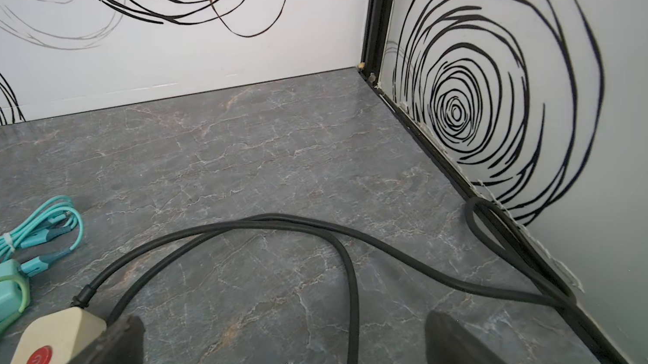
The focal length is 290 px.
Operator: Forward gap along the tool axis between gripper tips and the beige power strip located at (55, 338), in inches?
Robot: 2.7
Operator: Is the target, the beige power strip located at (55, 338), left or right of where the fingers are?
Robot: left
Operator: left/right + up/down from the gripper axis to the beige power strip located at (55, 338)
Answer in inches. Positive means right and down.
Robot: [-6.4, 4.3]
